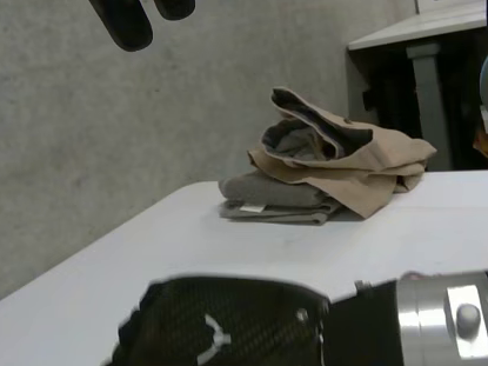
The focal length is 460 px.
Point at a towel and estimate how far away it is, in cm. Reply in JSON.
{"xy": [360, 162], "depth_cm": 61.9}
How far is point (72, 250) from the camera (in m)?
0.759
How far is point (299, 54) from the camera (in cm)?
144.9
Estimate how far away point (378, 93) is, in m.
1.859
